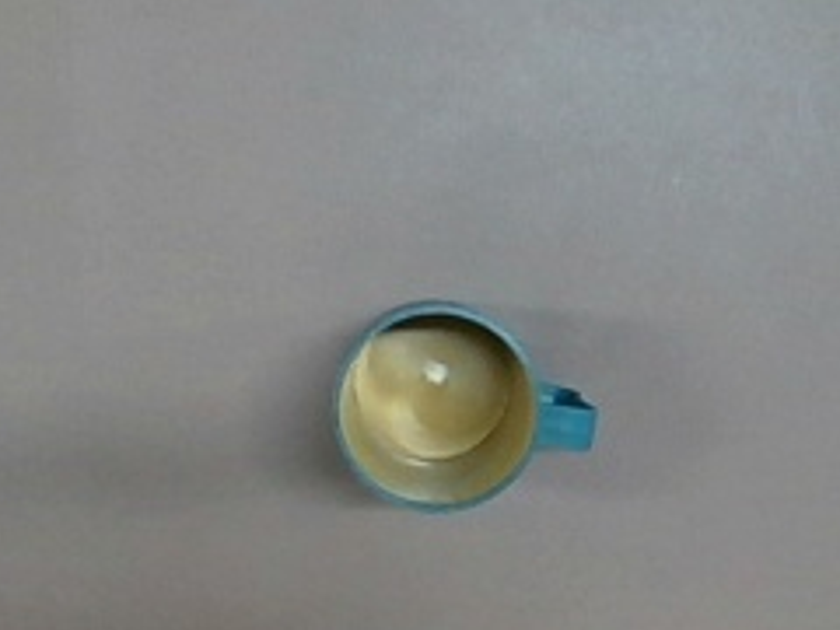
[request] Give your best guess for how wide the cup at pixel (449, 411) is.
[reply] Probably around 0.096m.
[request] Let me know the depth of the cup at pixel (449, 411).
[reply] Maybe 0.621m.
